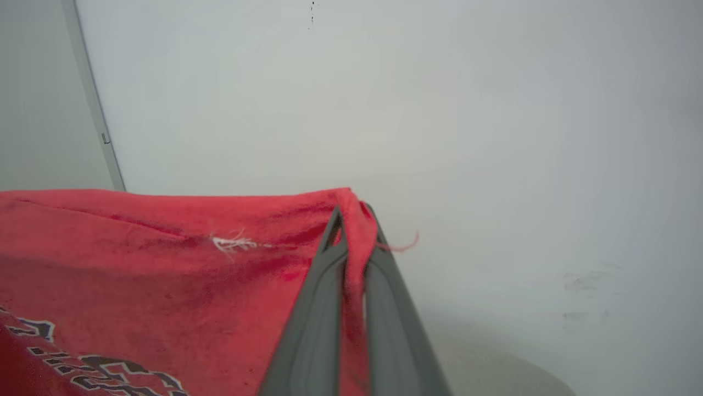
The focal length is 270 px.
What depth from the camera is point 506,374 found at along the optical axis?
1.427ft

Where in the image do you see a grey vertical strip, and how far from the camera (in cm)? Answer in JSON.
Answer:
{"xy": [90, 94], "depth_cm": 81.1}

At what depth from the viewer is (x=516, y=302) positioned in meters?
0.579

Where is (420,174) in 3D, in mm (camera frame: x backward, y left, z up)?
(-549, -145, 43)

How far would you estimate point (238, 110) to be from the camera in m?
0.655

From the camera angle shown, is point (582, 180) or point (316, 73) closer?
point (582, 180)

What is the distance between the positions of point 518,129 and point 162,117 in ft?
2.933

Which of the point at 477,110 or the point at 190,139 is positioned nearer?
the point at 477,110

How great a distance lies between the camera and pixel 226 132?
696 millimetres

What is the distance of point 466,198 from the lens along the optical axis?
53.4 cm

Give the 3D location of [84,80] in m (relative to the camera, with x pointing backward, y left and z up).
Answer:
(-0.785, 0.814, 0.354)

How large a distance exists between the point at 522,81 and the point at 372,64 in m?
0.259

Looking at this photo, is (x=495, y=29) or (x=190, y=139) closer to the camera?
(x=495, y=29)

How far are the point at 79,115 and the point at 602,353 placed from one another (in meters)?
1.532

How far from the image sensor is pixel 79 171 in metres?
0.845

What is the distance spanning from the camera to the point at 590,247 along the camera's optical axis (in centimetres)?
48.1

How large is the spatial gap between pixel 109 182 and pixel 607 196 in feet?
4.476

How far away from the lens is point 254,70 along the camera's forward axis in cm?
60.0

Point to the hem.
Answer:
(354, 231)
